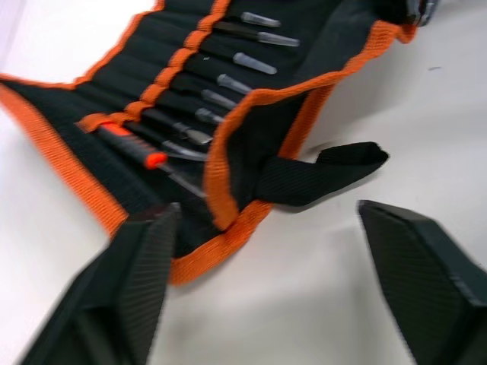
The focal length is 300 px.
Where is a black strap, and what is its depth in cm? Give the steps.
Pixel: (319, 171)
Endpoints: (256, 187), (383, 164)
Apparent size = sqrt((383 - 256)^2 + (187 - 164)^2) = 129 px
Actual size: about 5.2 cm
Distance = focal length * actual size / apparent size = 300 * 5.2 / 129 = 12.1 cm
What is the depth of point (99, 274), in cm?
6.2
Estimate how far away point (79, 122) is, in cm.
14.4
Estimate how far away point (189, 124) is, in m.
0.15
